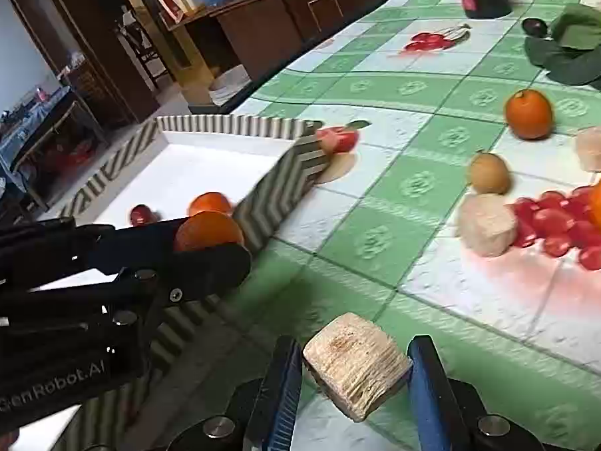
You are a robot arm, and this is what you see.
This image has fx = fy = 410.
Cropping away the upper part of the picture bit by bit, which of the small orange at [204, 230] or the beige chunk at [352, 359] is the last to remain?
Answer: the beige chunk
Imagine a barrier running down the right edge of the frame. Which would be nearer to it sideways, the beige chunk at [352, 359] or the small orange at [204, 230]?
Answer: the beige chunk
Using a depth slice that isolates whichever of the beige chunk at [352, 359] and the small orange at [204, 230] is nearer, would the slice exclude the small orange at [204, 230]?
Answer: yes
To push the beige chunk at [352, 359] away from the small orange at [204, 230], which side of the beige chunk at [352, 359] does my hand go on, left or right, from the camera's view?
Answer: left
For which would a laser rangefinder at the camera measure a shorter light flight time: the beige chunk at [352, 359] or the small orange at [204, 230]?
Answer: the beige chunk
